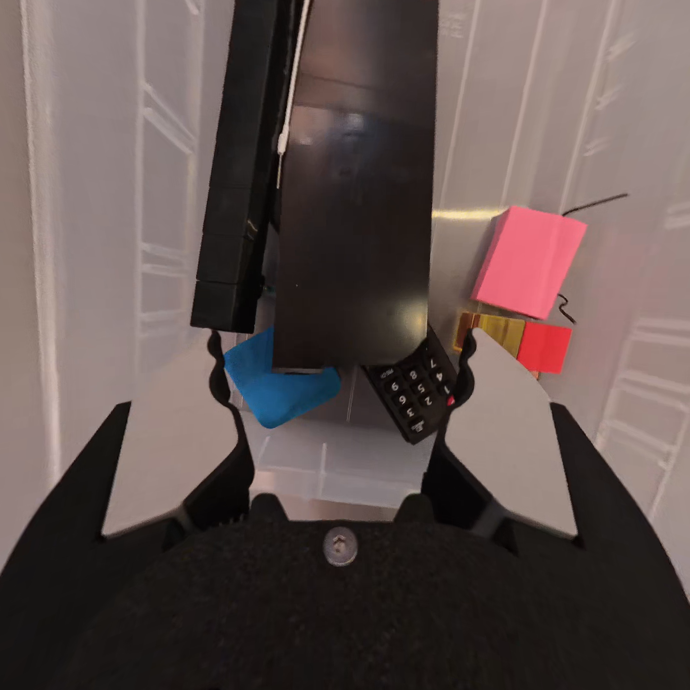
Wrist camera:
viewer distance to the red block at 545,347 = 15.3 cm
more remote of pixel 584,608 and the pink sticky-note block at 526,261 = the pink sticky-note block at 526,261
the long glossy black slab at 354,224 depth estimate = 13.7 cm
d(the red block at 545,347, the pink sticky-note block at 526,261) = 4.7 cm
lens-to-pixel 432,108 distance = 13.2 cm
depth order pixel 627,107 vs pixel 189,24 - farther = pixel 627,107
